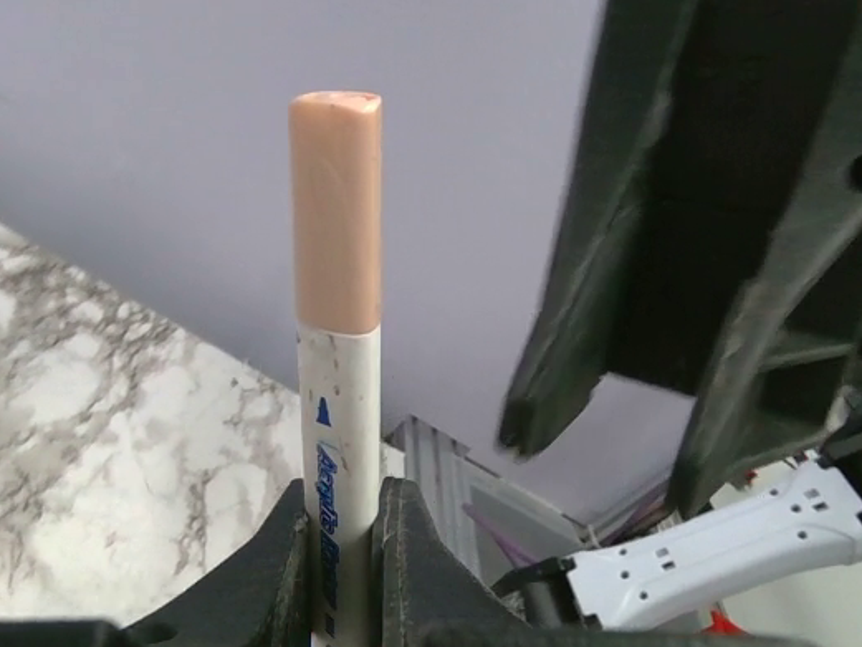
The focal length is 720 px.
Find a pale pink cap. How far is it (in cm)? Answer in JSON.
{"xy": [336, 207], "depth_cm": 9.4}
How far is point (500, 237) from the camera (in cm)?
66.6
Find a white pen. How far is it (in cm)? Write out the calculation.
Pixel: (346, 429)
Endpoints: (301, 418), (379, 418)
Size in pixels = 379 - 301 = 78 px
Physical size ≈ 1.2 cm
Depth = focal length * physical size / size in pixels = 720 * 1.2 / 78 = 11.1 cm
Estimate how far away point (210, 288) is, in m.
0.70
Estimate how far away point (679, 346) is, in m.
0.19
